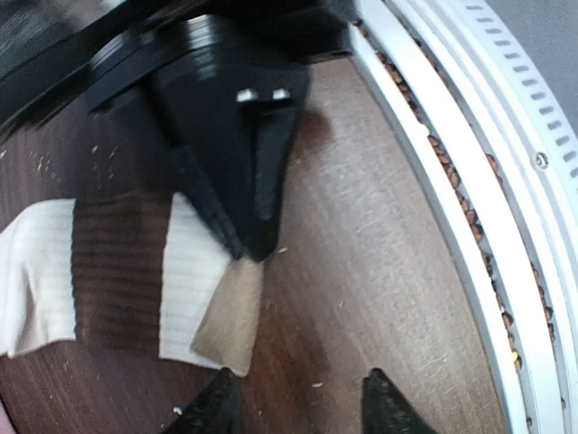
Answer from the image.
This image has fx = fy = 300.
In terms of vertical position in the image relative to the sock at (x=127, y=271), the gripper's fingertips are further down.
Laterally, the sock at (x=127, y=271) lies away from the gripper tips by 8.7 centimeters to the left.
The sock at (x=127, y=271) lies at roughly 13.6 centimeters from the camera.
